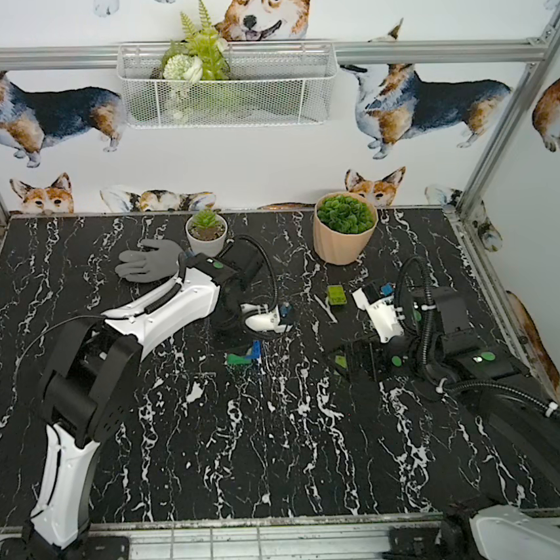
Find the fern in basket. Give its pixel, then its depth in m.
(197, 68), 0.834 m
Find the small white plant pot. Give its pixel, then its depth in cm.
(206, 231), 109.5 cm
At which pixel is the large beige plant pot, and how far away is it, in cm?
(345, 222), 106.7 cm
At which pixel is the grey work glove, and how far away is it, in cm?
(147, 265), 109.7 cm
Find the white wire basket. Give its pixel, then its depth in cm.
(269, 81), 85.9 cm
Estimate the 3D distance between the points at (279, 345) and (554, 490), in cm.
51.7
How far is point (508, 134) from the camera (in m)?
1.08
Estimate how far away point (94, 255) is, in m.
1.16
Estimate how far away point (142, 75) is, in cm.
95.3
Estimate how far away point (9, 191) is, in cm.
122.3
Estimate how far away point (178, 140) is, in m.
1.14
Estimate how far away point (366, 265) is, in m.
1.13
